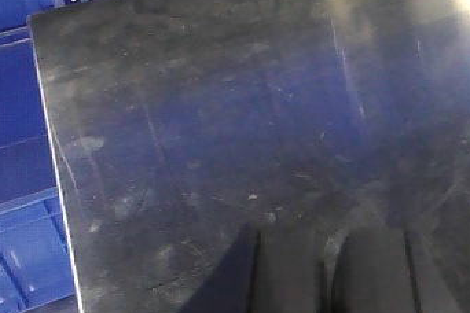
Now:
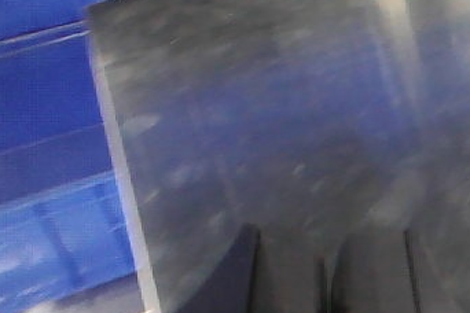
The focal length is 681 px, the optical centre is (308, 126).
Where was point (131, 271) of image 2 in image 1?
hidden
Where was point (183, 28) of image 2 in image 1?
[134, 40]
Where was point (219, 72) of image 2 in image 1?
[172, 88]
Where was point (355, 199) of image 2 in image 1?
[314, 228]
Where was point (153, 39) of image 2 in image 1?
[102, 52]
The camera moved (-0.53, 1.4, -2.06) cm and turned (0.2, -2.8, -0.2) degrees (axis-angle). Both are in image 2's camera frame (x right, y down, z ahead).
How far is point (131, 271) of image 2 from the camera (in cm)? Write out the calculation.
Match in image 1: hidden, so can't triangulate
Estimated depth ≈ 83.5 cm
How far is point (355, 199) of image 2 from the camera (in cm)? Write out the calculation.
Match in image 1: (314, 228)
Lens distortion: small
Corrected for the turn = (314, 228) rotated by (-0.2, 2.8, 0.2) degrees = (347, 231)
Parallax in y = 231 - 199 = 32 px
Pixels from centre = 231 - 126 = 105 px
Depth = (focal length * move down - pixels from centre * move ahead) / parallax = (681 * 1.4 - 105 * (-2.06)) / 32 = (953.4 - (-216.3)) / 32 = 1169.7 / 32 = 36.6 cm
